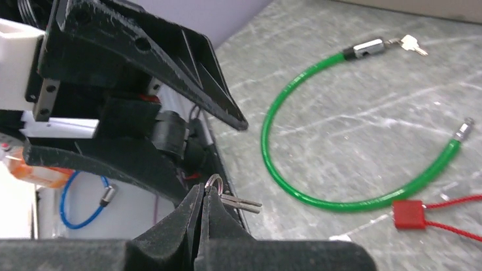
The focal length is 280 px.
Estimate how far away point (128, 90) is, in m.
0.226
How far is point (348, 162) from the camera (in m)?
0.417
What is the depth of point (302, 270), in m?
0.031
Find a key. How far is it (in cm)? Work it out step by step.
Location: (409, 42)
Edges: (401, 39), (425, 51)
Apparent span = √((425 − 401)² + (51 − 39)²) = 27 px
Real span ≈ 3.8 cm
Depth = focal length × real span / apparent span = 280 × 3.8 / 27 = 39.4 cm
